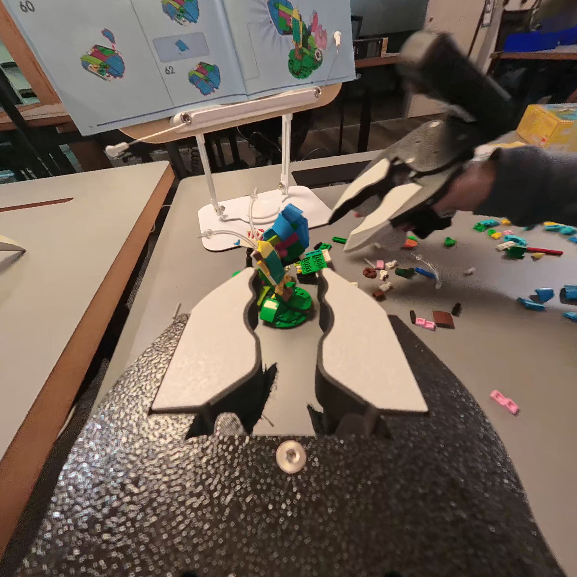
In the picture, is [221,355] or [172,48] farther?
[172,48]

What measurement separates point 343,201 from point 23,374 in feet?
1.116

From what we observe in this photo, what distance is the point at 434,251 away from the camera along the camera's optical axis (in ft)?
1.101

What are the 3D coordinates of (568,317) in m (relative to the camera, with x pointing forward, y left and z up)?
(0.244, -0.282, -0.029)

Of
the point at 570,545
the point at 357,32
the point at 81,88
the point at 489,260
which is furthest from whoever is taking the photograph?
the point at 357,32

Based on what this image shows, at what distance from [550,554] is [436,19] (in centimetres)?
475.0

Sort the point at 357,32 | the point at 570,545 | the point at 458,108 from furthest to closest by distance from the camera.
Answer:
1. the point at 357,32
2. the point at 458,108
3. the point at 570,545

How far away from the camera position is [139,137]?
0.274 meters

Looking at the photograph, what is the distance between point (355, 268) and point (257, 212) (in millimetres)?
209

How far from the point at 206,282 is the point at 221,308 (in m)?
0.245

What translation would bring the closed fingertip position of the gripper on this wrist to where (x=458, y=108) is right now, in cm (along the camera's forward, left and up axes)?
(5.7, -14.1, 14.0)

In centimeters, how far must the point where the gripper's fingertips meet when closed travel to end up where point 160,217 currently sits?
46.6

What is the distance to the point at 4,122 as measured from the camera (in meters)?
1.287

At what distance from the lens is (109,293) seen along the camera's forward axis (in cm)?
27.3

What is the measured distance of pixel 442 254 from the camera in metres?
0.328

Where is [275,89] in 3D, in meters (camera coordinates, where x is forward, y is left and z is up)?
(0.321, 0.017, 0.265)

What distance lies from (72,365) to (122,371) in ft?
0.136

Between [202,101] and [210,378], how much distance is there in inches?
13.11

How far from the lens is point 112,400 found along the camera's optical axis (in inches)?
2.49

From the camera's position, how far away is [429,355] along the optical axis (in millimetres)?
78

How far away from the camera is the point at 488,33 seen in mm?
2645

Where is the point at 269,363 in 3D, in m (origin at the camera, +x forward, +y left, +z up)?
(0.235, 0.019, -0.073)

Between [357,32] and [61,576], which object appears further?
[357,32]

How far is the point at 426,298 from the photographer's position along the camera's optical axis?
0.276m

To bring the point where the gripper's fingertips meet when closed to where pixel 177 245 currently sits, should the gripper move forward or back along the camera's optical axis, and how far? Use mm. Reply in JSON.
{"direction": "forward", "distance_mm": 250}

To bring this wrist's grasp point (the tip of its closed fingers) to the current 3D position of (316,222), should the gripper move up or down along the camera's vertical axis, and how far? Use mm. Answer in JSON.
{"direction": "up", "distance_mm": 100}

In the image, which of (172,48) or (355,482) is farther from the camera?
(172,48)
